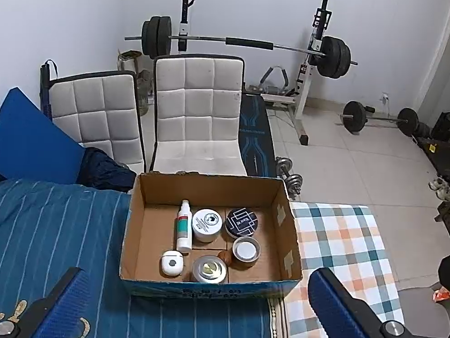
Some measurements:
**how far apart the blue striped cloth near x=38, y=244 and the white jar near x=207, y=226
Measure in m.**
0.408 metres.

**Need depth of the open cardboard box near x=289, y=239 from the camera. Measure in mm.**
554 millimetres.

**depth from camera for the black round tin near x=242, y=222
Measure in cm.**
62.8 centimetres.

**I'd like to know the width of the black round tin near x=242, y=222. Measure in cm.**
7.8 centimetres.

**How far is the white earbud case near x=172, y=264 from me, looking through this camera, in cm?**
56.5 centimetres.

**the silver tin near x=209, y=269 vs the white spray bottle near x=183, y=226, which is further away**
The white spray bottle.

